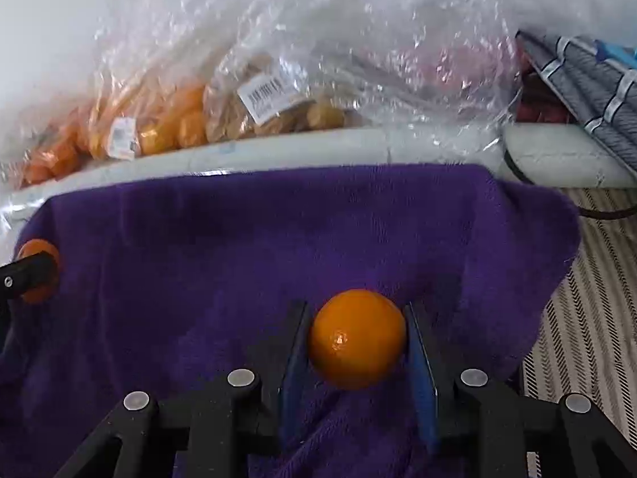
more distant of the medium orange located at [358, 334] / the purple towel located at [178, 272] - the purple towel
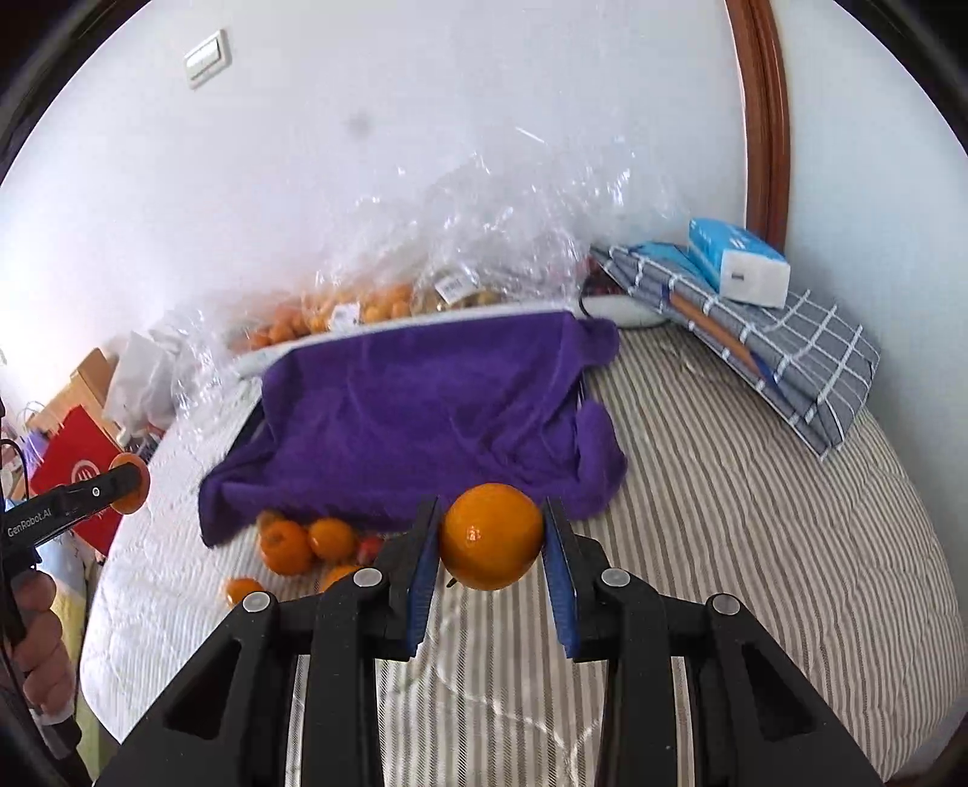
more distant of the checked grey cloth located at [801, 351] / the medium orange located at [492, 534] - the checked grey cloth
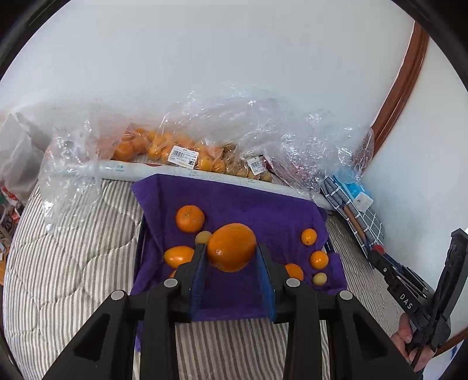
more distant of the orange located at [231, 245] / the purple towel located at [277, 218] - the purple towel
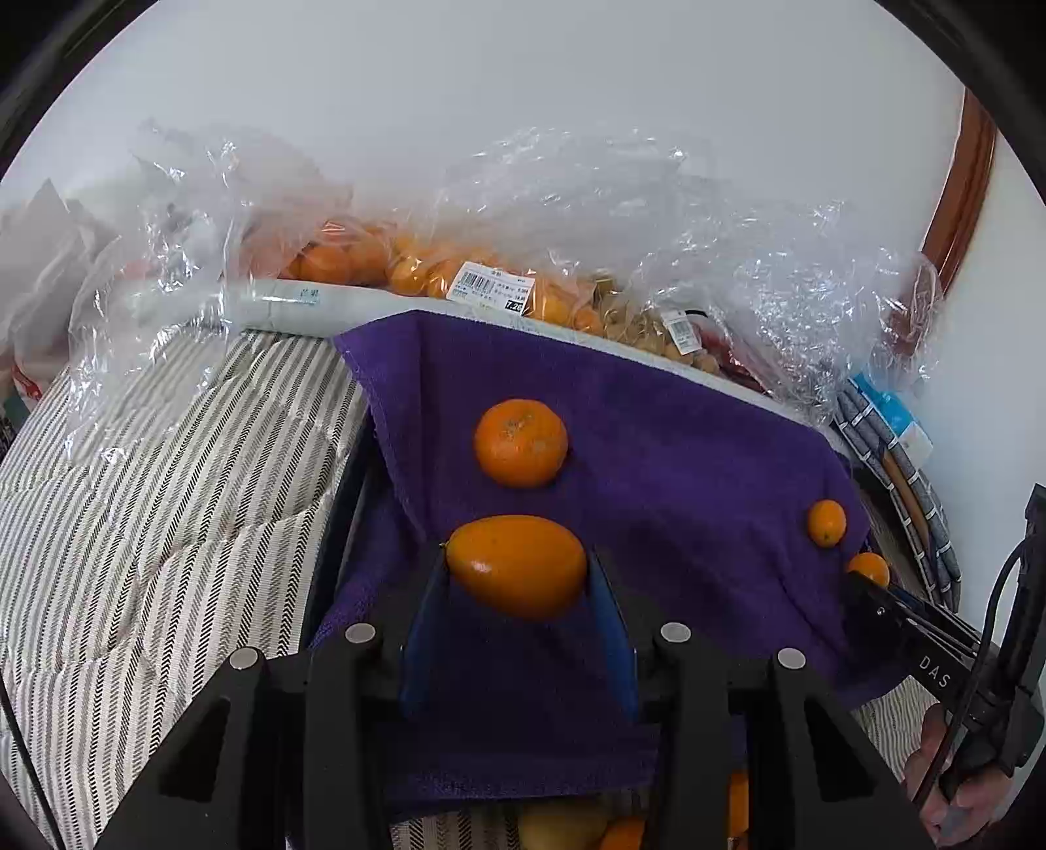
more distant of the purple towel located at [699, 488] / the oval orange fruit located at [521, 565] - the purple towel
